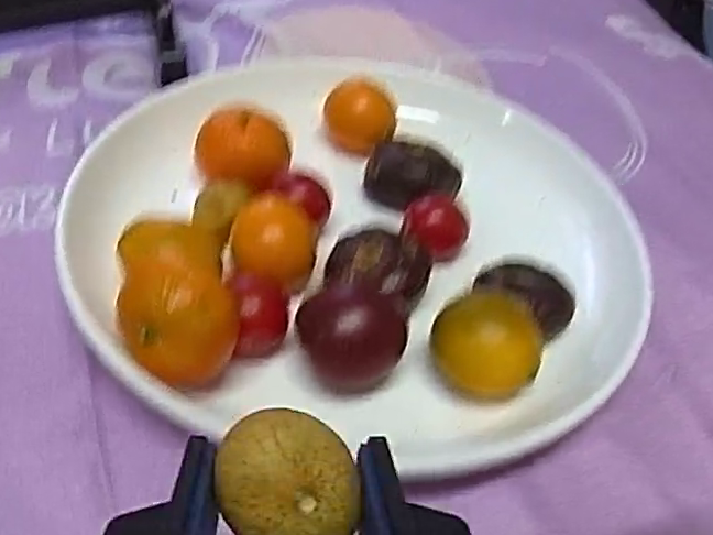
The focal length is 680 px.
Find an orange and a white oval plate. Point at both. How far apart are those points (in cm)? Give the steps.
Orange: pixel (241, 142), depth: about 30.3 cm
White oval plate: pixel (535, 197), depth: about 33.2 cm
Offset in the image plane: about 15.1 cm
Depth offset = 33.2 - 30.3 = 2.9 cm
Straight-line distance = sqrt(offset in the image plane^2 + depth offset^2) = sqrt(15.1^2 + 2.9^2) = 15.4 cm
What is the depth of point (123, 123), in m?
0.318
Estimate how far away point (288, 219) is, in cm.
26.6
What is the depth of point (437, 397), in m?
0.248
